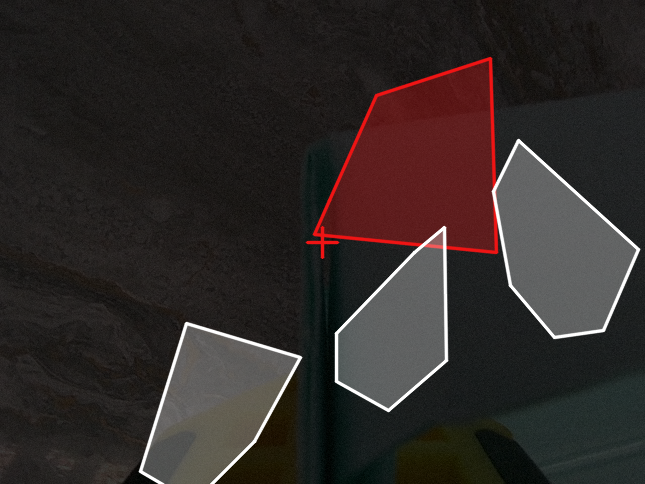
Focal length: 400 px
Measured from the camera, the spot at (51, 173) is 15.3 centimetres away.
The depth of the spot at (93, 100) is 15.6 centimetres.
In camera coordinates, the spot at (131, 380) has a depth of 16.2 centimetres.
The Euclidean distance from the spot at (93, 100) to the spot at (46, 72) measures 1.9 centimetres.
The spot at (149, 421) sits 16.4 centimetres from the camera.
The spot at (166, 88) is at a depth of 16.3 centimetres.
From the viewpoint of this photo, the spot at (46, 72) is 15.2 centimetres away.
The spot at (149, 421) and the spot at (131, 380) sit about 1.9 centimetres from each other.
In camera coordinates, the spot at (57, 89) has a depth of 15.3 centimetres.
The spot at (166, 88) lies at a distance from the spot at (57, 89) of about 4.0 centimetres.
